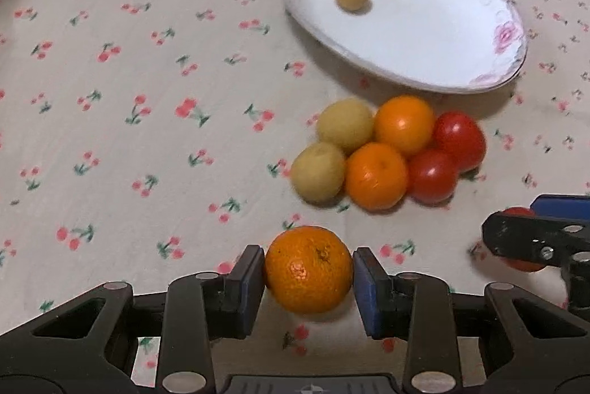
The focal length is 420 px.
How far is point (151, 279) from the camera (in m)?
0.182
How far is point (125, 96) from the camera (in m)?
0.224
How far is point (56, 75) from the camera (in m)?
0.219
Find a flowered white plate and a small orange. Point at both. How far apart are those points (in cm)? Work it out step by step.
Flowered white plate: at (436, 26), depth ~ 30.1 cm
Small orange: at (307, 261), depth ~ 14.7 cm
Gap in the image plane ~ 16.7 cm
Depth gap = 30.1 - 14.7 = 15.4 cm
Straight-line distance = sqrt(gap in the image plane**2 + depth gap**2) = sqrt(16.7**2 + 15.4**2) = 22.7 cm
